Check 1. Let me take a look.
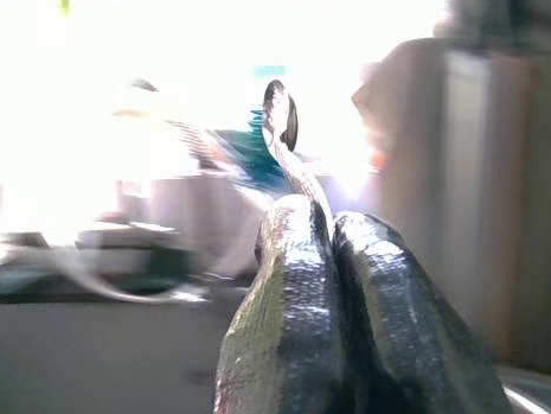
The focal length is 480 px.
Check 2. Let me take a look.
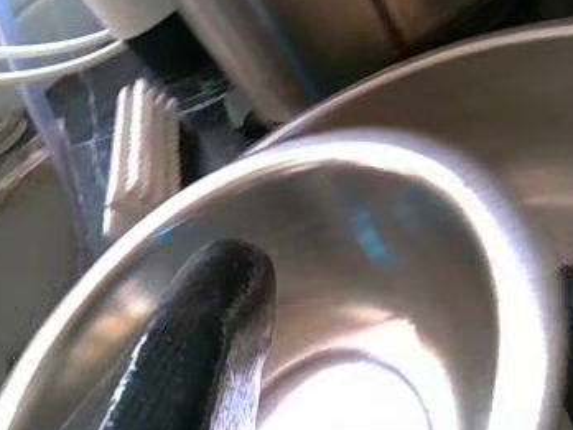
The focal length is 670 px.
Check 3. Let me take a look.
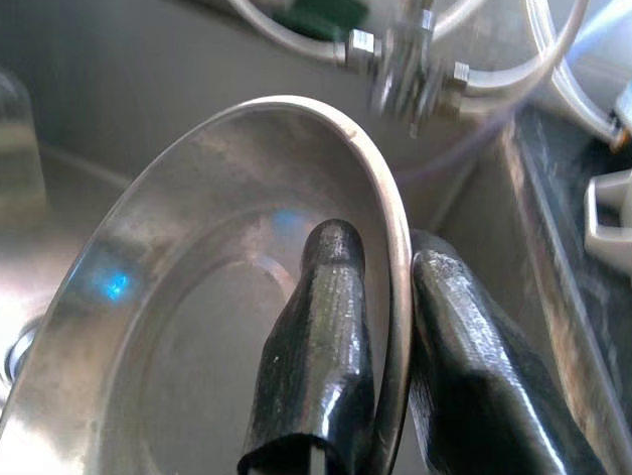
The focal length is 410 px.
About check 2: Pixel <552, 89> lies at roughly 14.0 cm from the camera.
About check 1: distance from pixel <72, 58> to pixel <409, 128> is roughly 38.2 cm
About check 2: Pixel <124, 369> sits 6.8 cm from the camera.
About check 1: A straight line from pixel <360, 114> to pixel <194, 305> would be 28.1 cm long.
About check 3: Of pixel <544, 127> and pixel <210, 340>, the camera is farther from pixel <544, 127>.
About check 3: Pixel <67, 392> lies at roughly 18.4 cm from the camera.
